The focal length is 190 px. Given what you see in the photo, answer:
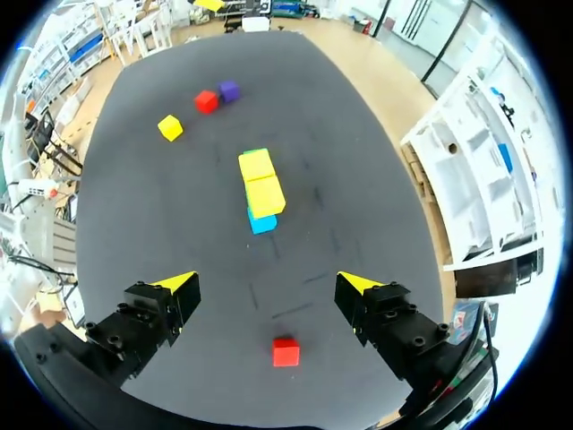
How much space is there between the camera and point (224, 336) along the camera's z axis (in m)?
0.206

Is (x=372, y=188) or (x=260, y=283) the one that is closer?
(x=260, y=283)

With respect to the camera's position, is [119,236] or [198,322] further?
[119,236]

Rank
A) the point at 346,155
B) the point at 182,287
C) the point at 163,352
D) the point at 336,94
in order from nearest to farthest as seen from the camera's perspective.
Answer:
the point at 182,287 < the point at 163,352 < the point at 346,155 < the point at 336,94

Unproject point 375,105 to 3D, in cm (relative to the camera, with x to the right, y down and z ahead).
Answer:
(95.9, -98.5, 141.4)

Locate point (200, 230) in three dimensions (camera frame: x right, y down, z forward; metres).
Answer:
(-0.101, 0.030, 0.247)

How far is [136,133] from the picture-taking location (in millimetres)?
288

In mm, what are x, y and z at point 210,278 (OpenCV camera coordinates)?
(-84, 92, 230)

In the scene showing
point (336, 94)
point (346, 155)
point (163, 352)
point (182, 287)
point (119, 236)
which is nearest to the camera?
point (182, 287)

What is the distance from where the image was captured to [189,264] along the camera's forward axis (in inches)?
9.13

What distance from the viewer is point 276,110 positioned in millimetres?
323

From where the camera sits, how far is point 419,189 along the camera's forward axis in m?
1.180

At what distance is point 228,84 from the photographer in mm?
300

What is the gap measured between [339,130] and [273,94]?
0.152 meters

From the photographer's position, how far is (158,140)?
0.286 metres

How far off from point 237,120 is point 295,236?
22.4 centimetres

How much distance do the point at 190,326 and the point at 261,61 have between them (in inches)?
22.63

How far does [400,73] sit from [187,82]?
301.8cm

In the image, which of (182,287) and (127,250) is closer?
(182,287)

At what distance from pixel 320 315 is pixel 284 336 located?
0.186 feet

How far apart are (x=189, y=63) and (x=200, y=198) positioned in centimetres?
42.1

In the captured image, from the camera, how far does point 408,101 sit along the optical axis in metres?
1.544

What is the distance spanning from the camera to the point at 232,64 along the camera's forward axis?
367 millimetres
